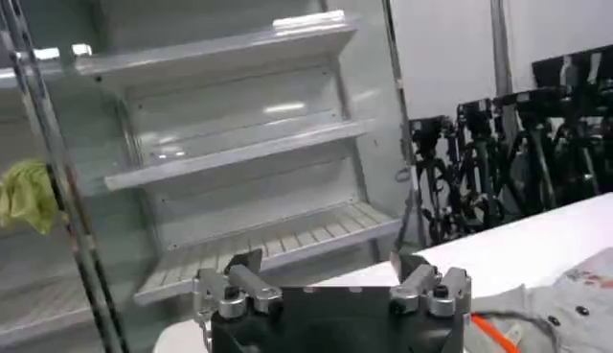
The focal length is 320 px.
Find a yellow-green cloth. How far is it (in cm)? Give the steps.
Position in the image: (27, 194)
Edge pixels: (29, 160), (29, 223)
Apparent size = 223 − 160 = 63 px
Real size ≈ 17.2 cm
Distance = focal length × real size / apparent size = 320 × 17.2 / 63 = 87.4 cm
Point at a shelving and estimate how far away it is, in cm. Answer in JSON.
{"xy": [220, 153], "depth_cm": 97.6}
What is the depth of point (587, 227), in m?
0.67
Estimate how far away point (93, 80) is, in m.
0.98
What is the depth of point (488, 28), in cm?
178.1
